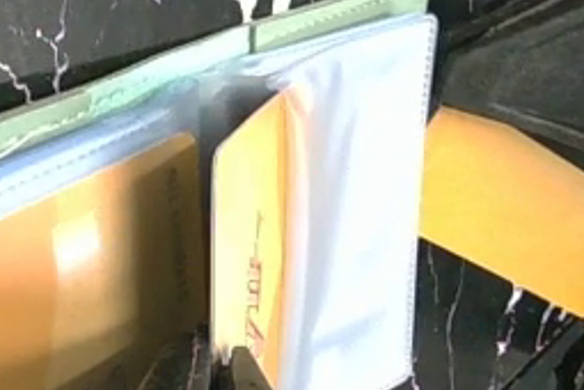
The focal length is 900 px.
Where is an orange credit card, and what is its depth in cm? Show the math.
Location: (527, 214)
Endpoints: (500, 277), (561, 158)
Apparent span = √((561 - 500)² + (277 - 158)²) = 134 px
Physical span ≈ 3.6 cm
Depth = focal length × physical span / apparent span = 900 × 3.6 / 134 = 24.2 cm
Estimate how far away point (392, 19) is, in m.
0.190
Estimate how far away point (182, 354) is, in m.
0.141
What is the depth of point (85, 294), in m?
0.141
